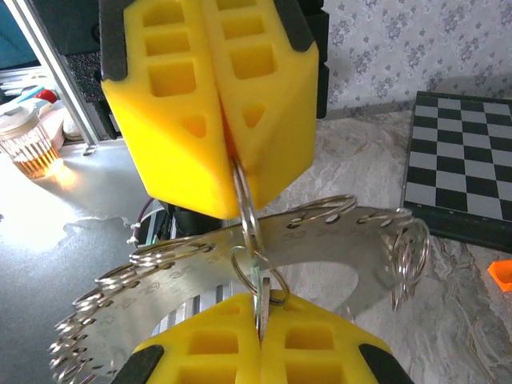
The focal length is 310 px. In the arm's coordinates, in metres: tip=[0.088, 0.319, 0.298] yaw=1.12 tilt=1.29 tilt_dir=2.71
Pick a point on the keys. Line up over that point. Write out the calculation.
Keys: pixel (262, 294)
Spot straight below the gripper: (260, 310)
Gap right in the picture ~ 0.001 m
Gap up in the picture ~ -0.005 m, after correcting for the viewing angle (in raw pixels, the point is above the landing spot)
Picture right, in the arm's axes = (cos(yaw), sin(yaw)) = (cos(1.12), sin(1.12)) = (0.436, 0.900)
Picture up, in the arm's axes = (-sin(yaw), cos(yaw)) = (-0.900, 0.436)
Move = gap right * picture right + gap up * picture up = 0.001 * (0.436, 0.900) + (-0.005) * (-0.900, 0.436) = (0.005, -0.001) m
Goal = tip + move = (0.088, 0.319) + (0.005, -0.001) = (0.093, 0.318) m
Length of the move = sqrt(0.005**2 + (-0.001)**2) = 0.005 m
Lined up before moving (within 0.02 m)? 0.005 < 0.02, so yes
